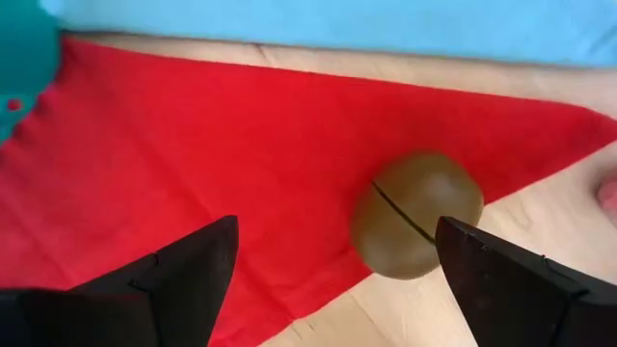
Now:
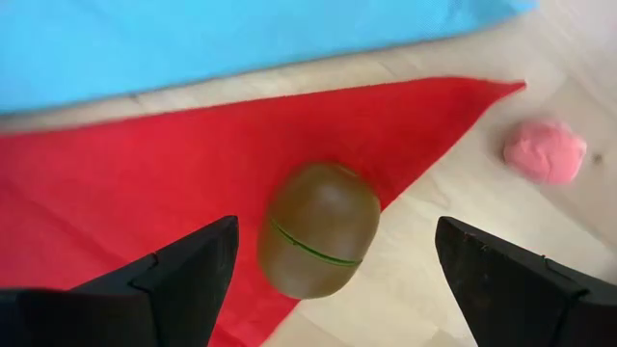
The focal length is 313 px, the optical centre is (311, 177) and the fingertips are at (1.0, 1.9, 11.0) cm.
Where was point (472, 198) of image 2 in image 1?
[554, 226]
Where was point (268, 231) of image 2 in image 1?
[368, 204]
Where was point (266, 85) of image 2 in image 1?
[392, 69]
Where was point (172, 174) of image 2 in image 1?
[277, 130]
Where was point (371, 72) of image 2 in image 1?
[498, 83]
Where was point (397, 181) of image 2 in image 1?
[491, 191]
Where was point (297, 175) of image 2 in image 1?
[415, 159]
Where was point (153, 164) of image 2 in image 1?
[261, 116]
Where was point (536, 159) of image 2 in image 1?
out of view
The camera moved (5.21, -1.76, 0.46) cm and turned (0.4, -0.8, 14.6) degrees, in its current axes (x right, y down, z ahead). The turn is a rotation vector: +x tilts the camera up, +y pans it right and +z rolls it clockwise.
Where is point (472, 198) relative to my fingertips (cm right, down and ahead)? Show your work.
Match in image 1: (554, 226)
Lens distortion: small
Without the rotation = (554, 226) rotated by (-0.4, 0.8, -14.6) degrees = (566, 165)
Parallax in x = 566 - 472 = 94 px
Pixels from centre = 566 - 311 = 255 px
Depth = (focal length · move right - pixels from centre · move ahead) / parallax = (313 · 5.21 - 255 · 0.46) / 94 = (1630.73 - 117.3) / 94 = 1513.43 / 94 = 16.1 cm
Right of the camera = (x - centre x) · depth / focal length = (472 - 311) · 16.1 / 313 = 8.3 cm
Down from the camera = (y - centre y) · depth / focal length = (198 - 177) · 16.1 / 313 = 1.1 cm
Offset = (right, down, depth) - fingertips = (8.3, 1.1, 16.1) - (1.0, 1.9, 11.0) = (7.3, -0.8, 5.1) cm
Between the fingers? no
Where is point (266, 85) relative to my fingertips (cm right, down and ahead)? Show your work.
Match in image 1: (392, 69)
Lens distortion: small
Without the rotation = (392, 69) rotated by (-0.4, 0.8, -14.6) degrees = (367, 54)
Parallax in x = 367 - 266 = 101 px
Pixels from centre = 367 - 311 = 56 px
Depth = (focal length · move right - pixels from centre · move ahead) / parallax = (313 · 5.21 - 56 · 0.46) / 101 = (1630.73 - 25.76) / 101 = 1604.97 / 101 = 15.9 cm
Right of the camera = (x - centre x) · depth / focal length = (266 - 311) · 15.9 / 313 = -2.3 cm
Down from the camera = (y - centre y) · depth / focal length = (85 - 177) · 15.9 / 313 = -4.7 cm
Offset = (right, down, depth) - fingertips = (-2.3, -4.7, 15.9) - (1.0, 1.9, 11.0) = (-3.3, -6.6, 4.9) cm
Between the fingers? no
